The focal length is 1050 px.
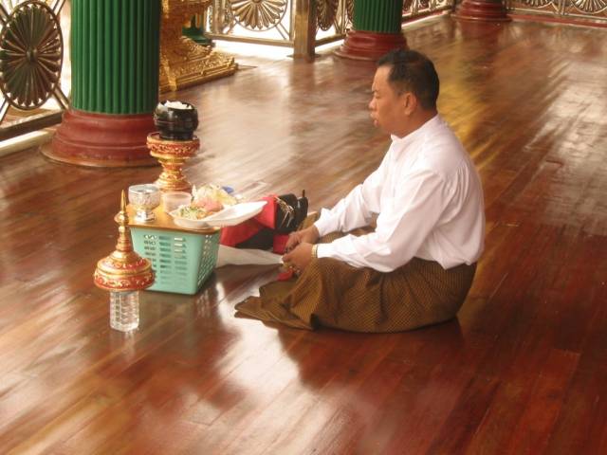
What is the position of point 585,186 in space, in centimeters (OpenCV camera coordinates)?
(151, -22, 564)

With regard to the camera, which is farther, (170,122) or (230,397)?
(170,122)

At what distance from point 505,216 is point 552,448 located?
222cm

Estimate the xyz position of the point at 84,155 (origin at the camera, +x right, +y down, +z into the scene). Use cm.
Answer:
(-113, -37, 542)

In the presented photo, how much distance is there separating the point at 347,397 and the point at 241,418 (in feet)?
1.14

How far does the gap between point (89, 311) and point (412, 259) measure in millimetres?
1111

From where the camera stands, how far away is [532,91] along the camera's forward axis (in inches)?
336

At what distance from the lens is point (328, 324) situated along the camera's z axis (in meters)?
3.54

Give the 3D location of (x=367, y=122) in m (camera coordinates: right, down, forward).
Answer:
(0.42, -0.69, 6.92)

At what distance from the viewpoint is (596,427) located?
3.00 meters

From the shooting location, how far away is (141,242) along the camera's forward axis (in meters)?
3.71

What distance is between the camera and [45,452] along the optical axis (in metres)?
2.68

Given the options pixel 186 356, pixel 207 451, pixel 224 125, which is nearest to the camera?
pixel 207 451

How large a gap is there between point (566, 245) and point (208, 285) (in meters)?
1.67

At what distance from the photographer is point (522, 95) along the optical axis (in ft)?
27.4

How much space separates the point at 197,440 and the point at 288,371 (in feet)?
1.72

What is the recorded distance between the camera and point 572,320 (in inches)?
149

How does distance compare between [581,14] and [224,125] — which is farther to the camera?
[581,14]

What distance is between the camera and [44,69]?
587cm

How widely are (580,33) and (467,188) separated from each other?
1005cm

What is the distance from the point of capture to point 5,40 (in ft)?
18.1

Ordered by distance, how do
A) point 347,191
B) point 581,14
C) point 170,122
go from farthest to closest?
point 581,14
point 347,191
point 170,122

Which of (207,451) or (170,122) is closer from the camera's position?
(207,451)
